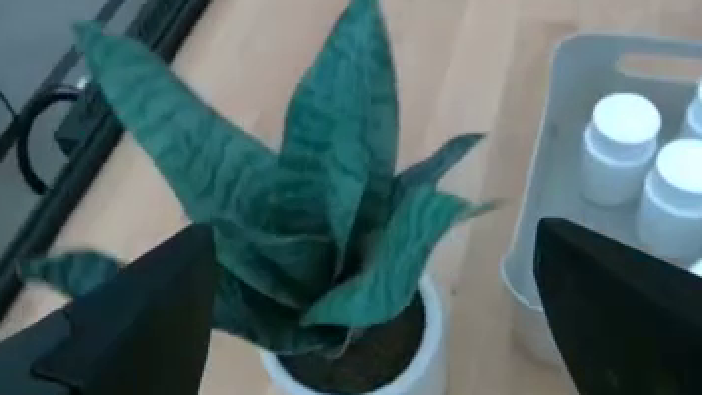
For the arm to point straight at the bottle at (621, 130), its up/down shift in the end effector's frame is 6.7 cm down.
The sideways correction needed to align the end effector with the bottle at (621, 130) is 16.2 cm to the right.
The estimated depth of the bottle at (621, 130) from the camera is 35.9 cm.
